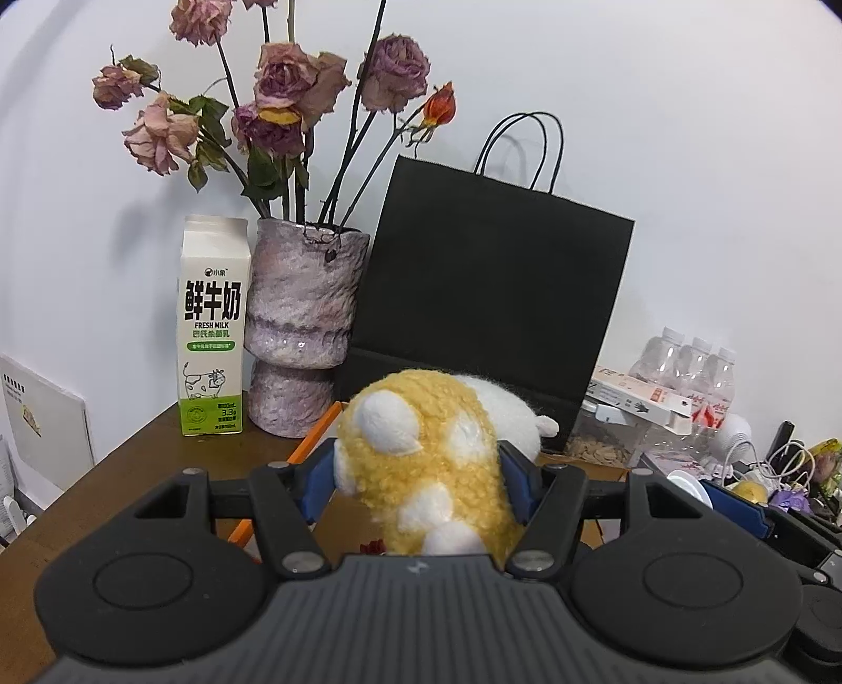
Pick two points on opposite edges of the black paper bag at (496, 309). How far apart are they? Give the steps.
Physical size ≈ 24.9 cm
Endpoints: (364, 275), (603, 337)
Apparent size = √((603 − 364)² + (337 − 275)²) = 247 px
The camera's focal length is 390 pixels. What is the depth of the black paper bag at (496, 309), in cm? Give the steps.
Depth = focal length × physical size ÷ apparent size = 390 × 24.9 ÷ 247 = 39.3 cm
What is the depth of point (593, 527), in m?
0.374
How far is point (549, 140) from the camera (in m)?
0.429
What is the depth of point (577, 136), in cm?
42.2
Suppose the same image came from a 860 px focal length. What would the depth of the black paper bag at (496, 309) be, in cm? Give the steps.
Depth = focal length × physical size ÷ apparent size = 860 × 24.9 ÷ 247 = 86.7 cm
